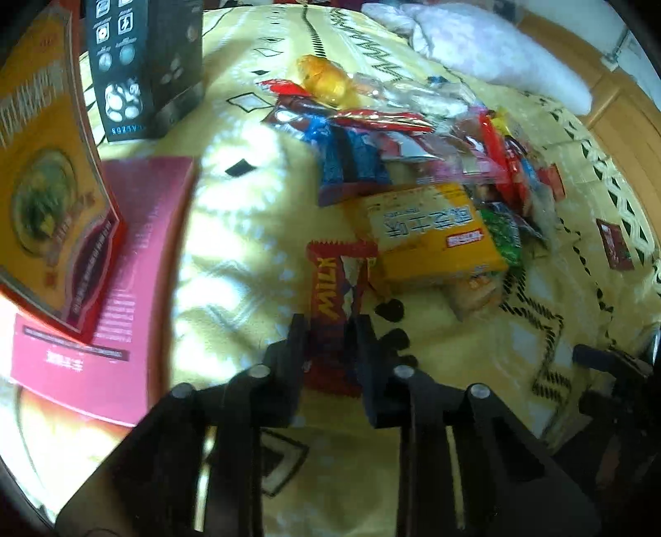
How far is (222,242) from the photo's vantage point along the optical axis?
0.473 ft

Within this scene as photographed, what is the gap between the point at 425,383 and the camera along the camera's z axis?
69mm

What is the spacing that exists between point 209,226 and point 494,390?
20.6cm

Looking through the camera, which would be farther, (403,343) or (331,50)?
(331,50)

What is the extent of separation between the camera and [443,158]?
164mm

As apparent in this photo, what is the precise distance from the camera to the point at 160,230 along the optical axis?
0.413ft

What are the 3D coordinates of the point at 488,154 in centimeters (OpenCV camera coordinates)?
(15.8, -10.5, 19.3)

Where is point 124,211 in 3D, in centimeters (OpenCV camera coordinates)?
(-12.9, -3.3, 12.2)

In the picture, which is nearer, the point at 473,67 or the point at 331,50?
the point at 331,50

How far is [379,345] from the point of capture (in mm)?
91

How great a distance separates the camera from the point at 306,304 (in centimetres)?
13.7

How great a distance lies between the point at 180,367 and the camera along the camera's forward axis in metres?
0.106

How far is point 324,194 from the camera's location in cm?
16.6

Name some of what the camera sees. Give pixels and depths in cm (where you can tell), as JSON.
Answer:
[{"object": "orange-red box", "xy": [50, 186]}, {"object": "pink box", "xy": [112, 289], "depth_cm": 9.9}, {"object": "yellow box", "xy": [434, 231], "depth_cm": 14.5}, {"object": "yellow patterned blanket", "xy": [231, 248], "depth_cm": 14.4}, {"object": "black box", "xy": [145, 62]}, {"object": "white pillow", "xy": [496, 54]}]

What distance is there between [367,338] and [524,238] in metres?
0.197

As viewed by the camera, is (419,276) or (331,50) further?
(331,50)

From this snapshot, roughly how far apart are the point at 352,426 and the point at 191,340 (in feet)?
0.299

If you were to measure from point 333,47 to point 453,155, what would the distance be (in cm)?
40.3
